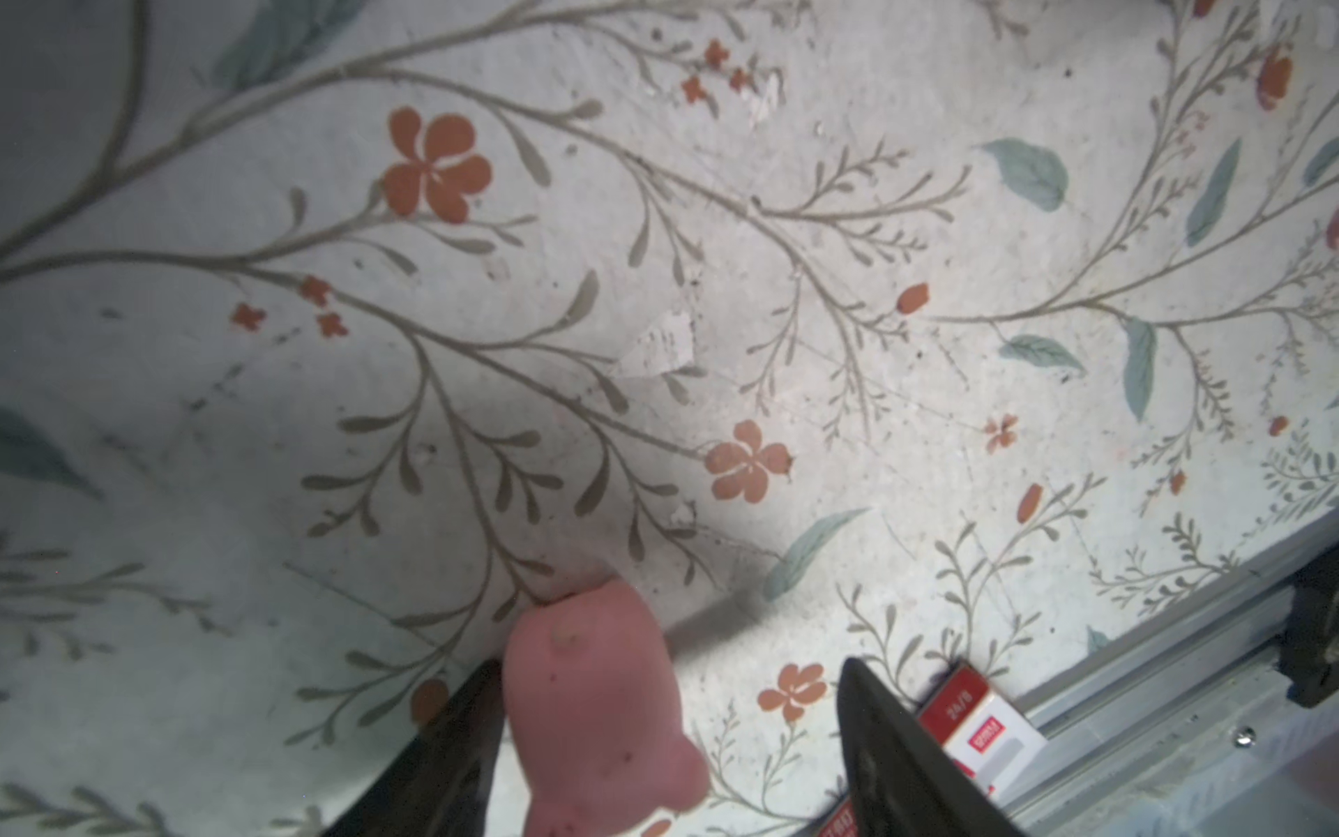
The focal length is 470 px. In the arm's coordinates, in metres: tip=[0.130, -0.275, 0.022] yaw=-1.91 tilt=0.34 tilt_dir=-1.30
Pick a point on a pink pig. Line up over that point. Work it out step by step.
Pink pig: pixel (611, 759)
Where the gripper would land: (666, 691)
Offset right in the image ≈ -0.013 m
Offset up in the image ≈ 0.002 m
Image right, in the arm's axes = (cos(yaw), sin(yaw)) = (cos(-1.91), sin(-1.91)) = (-0.333, -0.943)
Image up, in the arm's axes = (-sin(yaw), cos(yaw)) = (0.943, -0.333)
Move = offset right × image right + offset up × image up = -0.013 × (-0.333, -0.943) + 0.002 × (0.943, -0.333) = (0.006, 0.012) m
Target = tip + move = (0.130, -0.275) + (0.006, 0.012) = (0.136, -0.263) m
Length of the move = √(0.006² + 0.012²) = 0.013 m
Lined up already (within 0.02 m)? 0.013 < 0.02, so yes
